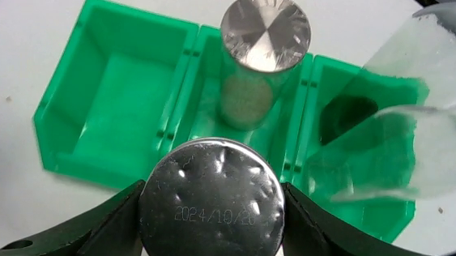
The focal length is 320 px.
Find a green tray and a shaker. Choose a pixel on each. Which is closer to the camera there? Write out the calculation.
Green tray: at (133, 91), depth ~ 38.2 cm
Shaker: at (264, 27), depth ~ 23.8 cm
Depths: 23.8 < 38.2
Closer to the camera: shaker
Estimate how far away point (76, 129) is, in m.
0.351
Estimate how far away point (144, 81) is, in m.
0.386
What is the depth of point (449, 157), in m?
0.172
